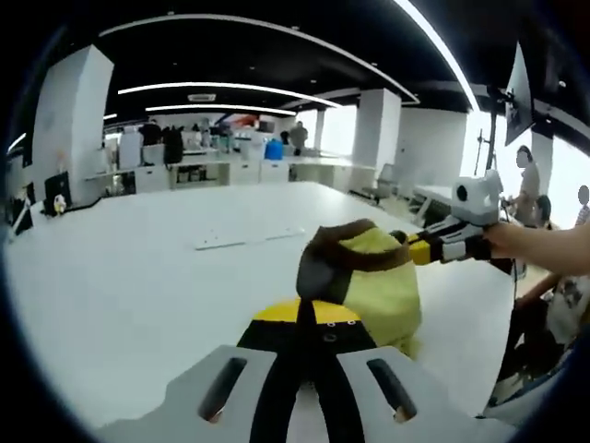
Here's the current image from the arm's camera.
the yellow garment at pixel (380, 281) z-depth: 14 cm
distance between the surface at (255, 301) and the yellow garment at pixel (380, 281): 22 cm
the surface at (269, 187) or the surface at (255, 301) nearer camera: the surface at (255, 301)
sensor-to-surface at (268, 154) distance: 249 cm
